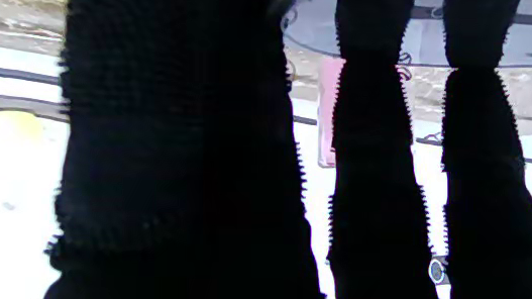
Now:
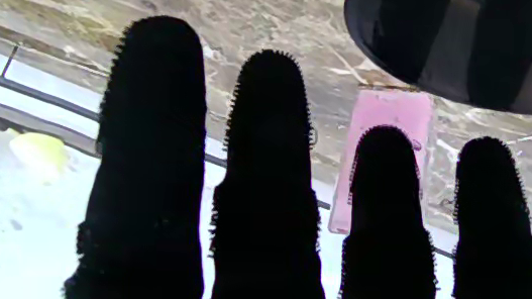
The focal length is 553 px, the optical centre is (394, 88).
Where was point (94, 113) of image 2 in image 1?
[55, 78]
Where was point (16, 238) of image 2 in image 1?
[14, 219]
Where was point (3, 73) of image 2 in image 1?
out of view
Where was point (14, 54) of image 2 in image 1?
out of view
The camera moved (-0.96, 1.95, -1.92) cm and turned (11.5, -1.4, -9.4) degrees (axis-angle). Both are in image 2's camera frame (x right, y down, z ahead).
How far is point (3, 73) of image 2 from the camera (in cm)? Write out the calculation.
Match in image 1: out of view, so can't triangulate
Estimated depth ≈ 46.9 cm
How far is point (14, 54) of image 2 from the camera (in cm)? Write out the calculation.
Match in image 1: out of view, so can't triangulate
Estimated depth ≈ 46.4 cm
